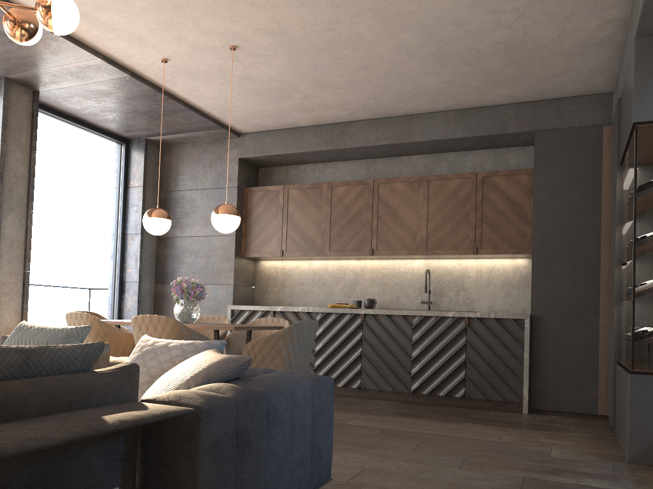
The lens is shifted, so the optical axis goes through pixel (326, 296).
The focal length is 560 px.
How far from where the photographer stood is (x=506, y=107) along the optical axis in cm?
565

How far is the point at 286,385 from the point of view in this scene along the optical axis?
2.34m

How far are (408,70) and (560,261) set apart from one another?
89.6 inches

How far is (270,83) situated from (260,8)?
1300 mm

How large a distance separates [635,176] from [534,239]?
6.03 ft

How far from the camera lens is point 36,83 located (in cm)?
542

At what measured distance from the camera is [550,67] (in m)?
4.82

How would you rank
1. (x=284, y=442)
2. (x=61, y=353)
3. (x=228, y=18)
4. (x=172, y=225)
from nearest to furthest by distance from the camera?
1. (x=61, y=353)
2. (x=284, y=442)
3. (x=228, y=18)
4. (x=172, y=225)

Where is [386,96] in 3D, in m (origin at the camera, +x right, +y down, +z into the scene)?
(0.60, -1.97, 5.56)

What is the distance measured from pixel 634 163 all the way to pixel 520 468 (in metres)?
2.09

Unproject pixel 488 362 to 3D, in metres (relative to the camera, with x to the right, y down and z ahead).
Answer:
(1.59, 0.65, 5.52)

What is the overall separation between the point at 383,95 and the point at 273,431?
14.0ft

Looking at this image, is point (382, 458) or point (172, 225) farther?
point (172, 225)

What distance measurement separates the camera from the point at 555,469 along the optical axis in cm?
336

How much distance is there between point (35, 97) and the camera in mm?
5581

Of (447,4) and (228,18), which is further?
(228,18)

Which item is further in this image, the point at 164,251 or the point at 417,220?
the point at 164,251

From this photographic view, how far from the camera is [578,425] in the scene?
16.0ft

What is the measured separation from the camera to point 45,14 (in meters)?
2.59

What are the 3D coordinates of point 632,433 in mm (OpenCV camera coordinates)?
(1944, 878, 3581)

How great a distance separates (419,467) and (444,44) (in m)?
3.25

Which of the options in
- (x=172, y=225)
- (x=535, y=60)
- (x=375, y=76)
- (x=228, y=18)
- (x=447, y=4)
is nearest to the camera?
(x=447, y=4)

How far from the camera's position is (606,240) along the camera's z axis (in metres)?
5.22
